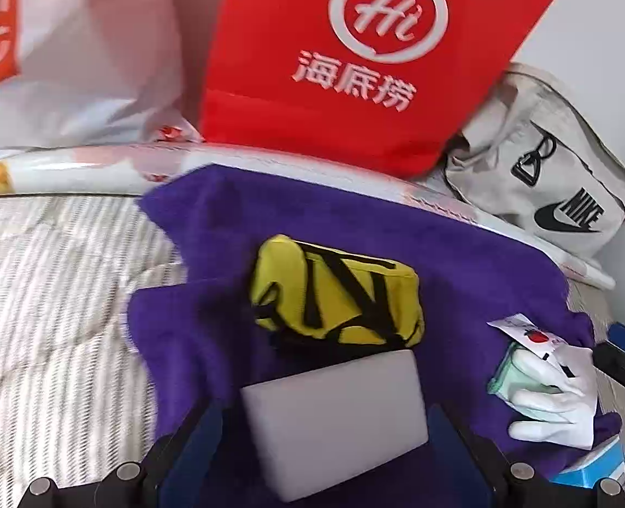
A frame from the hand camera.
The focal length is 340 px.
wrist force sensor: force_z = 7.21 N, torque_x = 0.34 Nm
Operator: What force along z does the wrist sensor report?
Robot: The wrist sensor reports a z force of 7.21 N.
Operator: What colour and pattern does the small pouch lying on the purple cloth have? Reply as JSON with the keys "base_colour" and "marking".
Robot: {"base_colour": "yellow", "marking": "black stripes"}
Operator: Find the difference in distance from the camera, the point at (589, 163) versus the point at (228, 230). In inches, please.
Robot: 4.1
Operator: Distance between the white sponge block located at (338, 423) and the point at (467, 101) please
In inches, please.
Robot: 10.9
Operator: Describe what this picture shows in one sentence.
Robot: A gripper is over a purple cloth on a pale quilted surface, with a white block, a yellow and black pouch and white gloves on the cloth, and a red bag and a white Nike bag behind.
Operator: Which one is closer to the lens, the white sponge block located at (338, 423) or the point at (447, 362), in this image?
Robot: white sponge block located at (338, 423)
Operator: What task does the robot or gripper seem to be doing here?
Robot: Picking up or placing a white block
